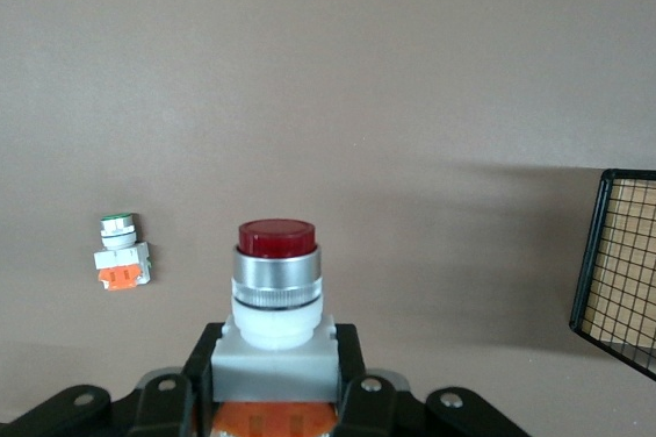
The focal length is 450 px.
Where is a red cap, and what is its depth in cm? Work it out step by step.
Pixel: (278, 237)
Opposite edges: (238, 238), (315, 238)
Size in the image = 315 - 238 = 77 px
Actual size ~ 2.3 cm
Depth = focal length * actual size / size in the image = 450 * 2.3 / 77 = 13.4 cm
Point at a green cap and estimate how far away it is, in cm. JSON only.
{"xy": [120, 255], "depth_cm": 38.1}
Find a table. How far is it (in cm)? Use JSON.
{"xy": [420, 358], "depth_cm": 42.7}
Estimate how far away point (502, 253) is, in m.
0.420
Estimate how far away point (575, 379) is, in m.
0.434
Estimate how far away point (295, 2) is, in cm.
39.2
